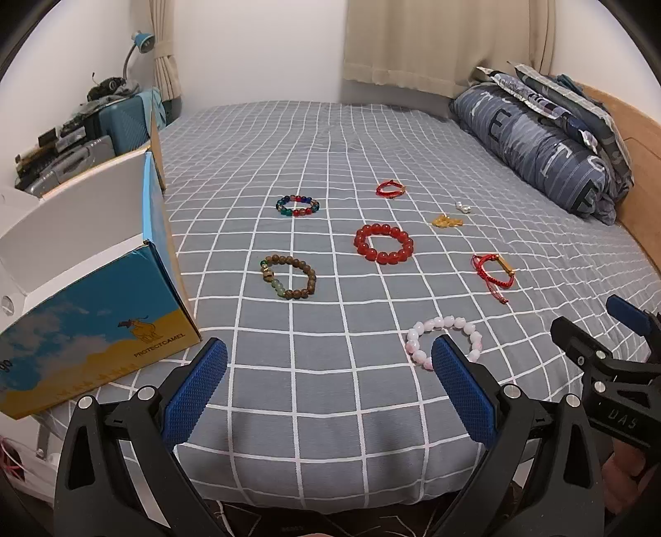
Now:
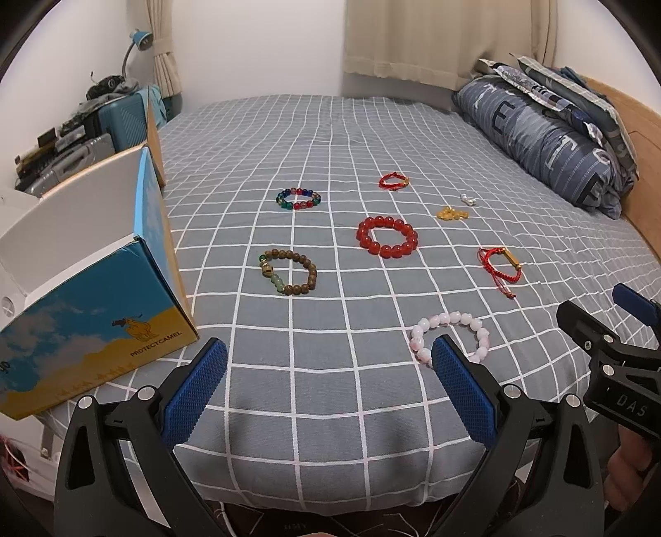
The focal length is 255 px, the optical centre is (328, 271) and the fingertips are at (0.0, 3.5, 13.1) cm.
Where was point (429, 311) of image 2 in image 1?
[424, 315]
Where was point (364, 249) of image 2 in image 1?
[361, 256]
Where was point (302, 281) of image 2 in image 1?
[302, 286]
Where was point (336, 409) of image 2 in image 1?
[335, 409]
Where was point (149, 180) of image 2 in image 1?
[153, 184]
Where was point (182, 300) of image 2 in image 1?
[186, 303]
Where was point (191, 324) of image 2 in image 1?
[194, 326]
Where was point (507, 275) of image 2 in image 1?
[500, 281]
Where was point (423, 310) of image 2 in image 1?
[418, 315]
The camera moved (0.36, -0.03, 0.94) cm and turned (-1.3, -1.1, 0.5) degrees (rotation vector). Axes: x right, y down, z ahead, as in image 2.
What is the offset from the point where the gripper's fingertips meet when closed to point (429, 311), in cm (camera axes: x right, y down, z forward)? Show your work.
Same point in image 1: (424, 315)
Lens distortion: small
Without the rotation = (424, 315) rotated by (1.3, 1.1, -0.5) degrees = (430, 309)
Shift in y = 309 - 311 = -2 px, too small to triangulate
Depth ≈ 22.8 cm
Right of the camera ≈ 9.6 cm
Down from the camera ≈ 3.8 cm
From the fingertips = (right, down, depth) - fingertips = (9.6, 3.8, 22.8) - (0.0, 3.5, 13.1) = (9.6, 0.3, 9.7) cm
Between the fingers? no
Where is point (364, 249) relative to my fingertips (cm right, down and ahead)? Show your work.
Same point in image 1: (361, 256)
Lens distortion: small
Without the rotation = (361, 256) rotated by (1.3, 1.1, -0.5) degrees = (366, 250)
Shift in x = 366 - 364 = 2 px, too small to triangulate
Depth ≈ 29.1 cm
Right of the camera = (x - centre x) * depth / focal length = (364 - 328) * 29.1 / 255 = 4.1 cm
Down from the camera = (y - centre y) * depth / focal length = (249 - 271) * 29.1 / 255 = -2.5 cm
From the fingertips = (right, down, depth) - fingertips = (4.1, -2.5, 29.1) - (0.0, 3.5, 13.1) = (4.1, -6.0, 16.0) cm
Between the fingers? no
